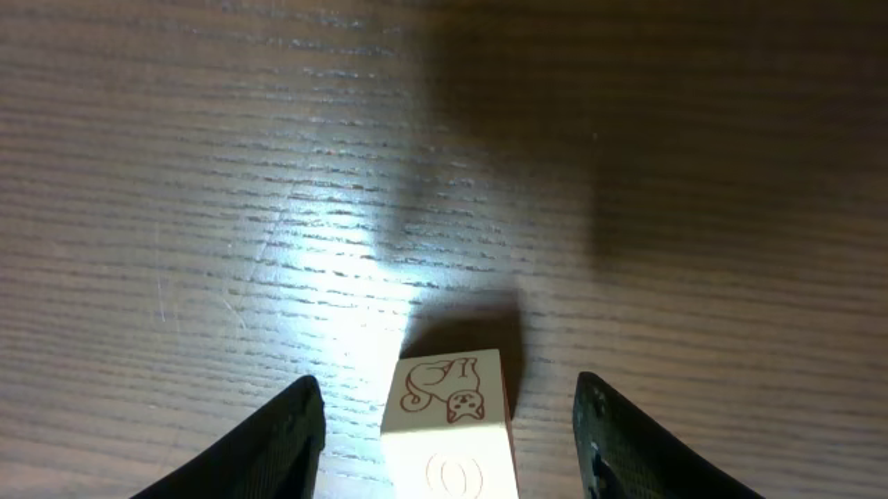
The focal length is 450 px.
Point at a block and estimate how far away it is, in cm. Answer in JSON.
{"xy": [446, 417], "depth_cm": 10.5}
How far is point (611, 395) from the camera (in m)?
0.082
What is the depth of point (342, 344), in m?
0.132
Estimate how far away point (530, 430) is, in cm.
14.0
